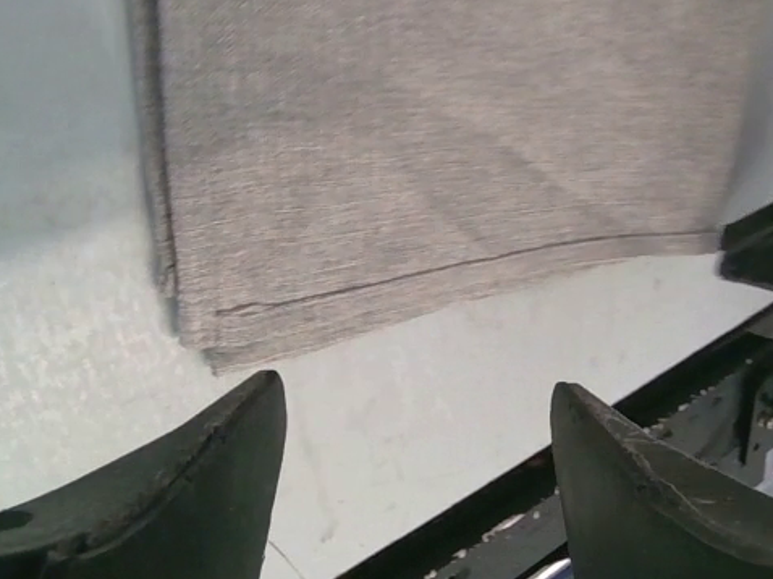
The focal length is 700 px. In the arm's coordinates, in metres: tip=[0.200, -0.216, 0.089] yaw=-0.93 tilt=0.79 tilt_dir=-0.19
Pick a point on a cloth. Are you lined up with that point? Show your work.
Cloth: at (443, 92)
Going straight down, the gripper lands at: (251, 292)
Gap right in the picture ≈ 0.073 m
Gap up in the picture ≈ 0.054 m
Picture right, in the arm's axes = (cos(yaw), sin(yaw)) = (cos(-0.93), sin(-0.93)) = (0.598, -0.802)
Picture up, in the arm's axes = (-sin(yaw), cos(yaw)) = (0.802, 0.598)
Move = gap right * picture right + gap up * picture up = 0.073 * (0.598, -0.802) + 0.054 * (0.802, 0.598) = (0.087, -0.026) m
Target = tip + move = (0.200, -0.216) + (0.087, -0.026) = (0.287, -0.242) m
Distance to move = sqrt(0.087^2 + (-0.026)^2) = 0.091 m
Lined up (within 0.02 m)? 0.091 >= 0.02, so no
